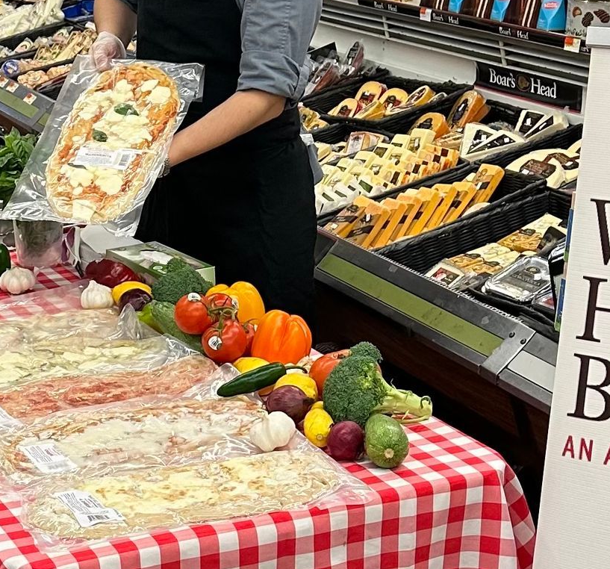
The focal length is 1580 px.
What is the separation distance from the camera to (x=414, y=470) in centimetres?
248

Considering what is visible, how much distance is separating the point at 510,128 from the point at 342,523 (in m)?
2.29

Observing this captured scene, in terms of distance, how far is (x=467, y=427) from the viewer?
12.0ft

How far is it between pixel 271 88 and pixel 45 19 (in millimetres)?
3684

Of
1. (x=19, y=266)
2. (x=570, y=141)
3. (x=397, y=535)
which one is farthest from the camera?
(x=570, y=141)

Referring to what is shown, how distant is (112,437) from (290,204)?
126cm

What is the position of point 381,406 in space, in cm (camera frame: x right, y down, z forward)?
(13, 20, 262)

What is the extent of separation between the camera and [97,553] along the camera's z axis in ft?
7.17

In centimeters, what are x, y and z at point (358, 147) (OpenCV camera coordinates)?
(15, -40, 460)

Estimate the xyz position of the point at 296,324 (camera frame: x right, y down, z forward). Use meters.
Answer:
(-0.01, 0.07, 2.95)

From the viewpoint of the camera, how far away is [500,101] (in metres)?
4.55

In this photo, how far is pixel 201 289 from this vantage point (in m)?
3.12

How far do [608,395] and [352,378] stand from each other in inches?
27.8

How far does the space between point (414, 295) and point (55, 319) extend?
85 centimetres

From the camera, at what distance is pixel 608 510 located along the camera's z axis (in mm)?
1972

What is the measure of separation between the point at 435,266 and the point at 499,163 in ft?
1.96

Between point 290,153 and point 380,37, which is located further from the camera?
point 380,37

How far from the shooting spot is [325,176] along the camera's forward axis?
4.47 meters

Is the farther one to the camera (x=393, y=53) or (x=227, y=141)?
(x=393, y=53)

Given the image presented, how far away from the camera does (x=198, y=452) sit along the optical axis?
2558mm

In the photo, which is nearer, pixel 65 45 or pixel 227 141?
pixel 227 141

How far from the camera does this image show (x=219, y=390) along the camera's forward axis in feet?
9.12

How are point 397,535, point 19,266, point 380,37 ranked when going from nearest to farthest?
1. point 397,535
2. point 19,266
3. point 380,37
